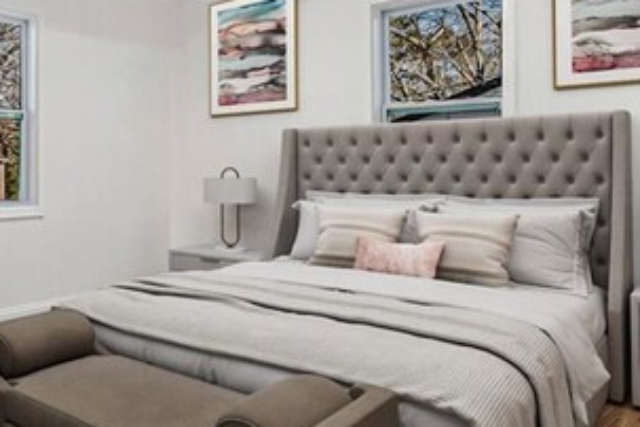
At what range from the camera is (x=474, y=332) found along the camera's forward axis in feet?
7.44

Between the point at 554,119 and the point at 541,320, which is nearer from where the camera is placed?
the point at 541,320

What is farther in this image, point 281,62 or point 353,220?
point 281,62

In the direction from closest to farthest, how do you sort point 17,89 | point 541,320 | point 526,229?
1. point 541,320
2. point 526,229
3. point 17,89

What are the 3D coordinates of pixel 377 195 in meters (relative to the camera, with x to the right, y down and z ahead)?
(0.35, -0.13, 4.33)

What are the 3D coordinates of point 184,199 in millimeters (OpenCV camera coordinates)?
(-1225, -130, 5587)

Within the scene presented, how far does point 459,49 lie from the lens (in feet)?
14.2

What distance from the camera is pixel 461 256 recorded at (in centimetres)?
338

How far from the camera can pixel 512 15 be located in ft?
13.1

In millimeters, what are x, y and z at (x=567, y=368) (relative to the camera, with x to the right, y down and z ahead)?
(838, 529, 2457)

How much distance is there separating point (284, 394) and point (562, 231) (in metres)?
2.17

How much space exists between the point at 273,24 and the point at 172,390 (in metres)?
3.51

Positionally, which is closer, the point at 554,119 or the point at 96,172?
the point at 554,119

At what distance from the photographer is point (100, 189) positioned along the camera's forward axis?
4.95 metres

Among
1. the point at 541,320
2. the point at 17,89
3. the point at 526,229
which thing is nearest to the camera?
the point at 541,320

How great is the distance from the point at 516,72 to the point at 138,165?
3.04m

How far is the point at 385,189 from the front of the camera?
4349 millimetres

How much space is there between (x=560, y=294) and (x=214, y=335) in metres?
1.71

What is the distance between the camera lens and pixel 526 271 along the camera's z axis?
11.2ft

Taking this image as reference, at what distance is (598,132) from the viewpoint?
372 cm

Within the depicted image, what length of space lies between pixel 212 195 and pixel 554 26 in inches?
102

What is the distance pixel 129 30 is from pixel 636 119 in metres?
3.72

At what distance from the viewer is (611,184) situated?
12.0 feet
